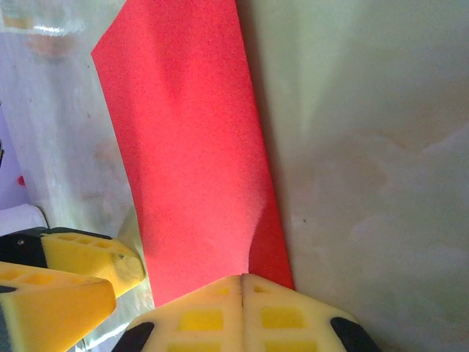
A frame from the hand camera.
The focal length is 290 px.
Prompt: how far ahead along the gripper direction is the red paper @ (171,62)
Use millimetres.
Response: ~34 mm.

Prompt: How far to the left or right of where the gripper is pointing is the red paper @ (171,62) in millimetres?
Response: Left 24 mm.

Prompt: How big a vertical shift, in the gripper's frame, aims the gripper at the red paper @ (171,62) in millimetres?
Response: Up 67 mm.

